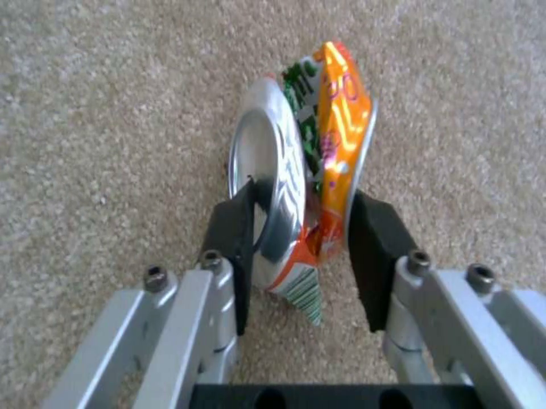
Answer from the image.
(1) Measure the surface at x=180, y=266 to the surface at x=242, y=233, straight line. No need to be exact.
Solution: 3 inches
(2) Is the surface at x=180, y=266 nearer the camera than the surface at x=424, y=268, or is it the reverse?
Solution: the surface at x=424, y=268
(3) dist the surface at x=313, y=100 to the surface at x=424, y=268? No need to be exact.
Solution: 3 inches
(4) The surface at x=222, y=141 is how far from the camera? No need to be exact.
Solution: 8 inches
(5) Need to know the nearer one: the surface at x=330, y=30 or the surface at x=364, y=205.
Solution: the surface at x=364, y=205
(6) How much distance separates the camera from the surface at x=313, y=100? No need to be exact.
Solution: 5 inches
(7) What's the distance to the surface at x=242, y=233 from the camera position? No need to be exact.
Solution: 4 inches
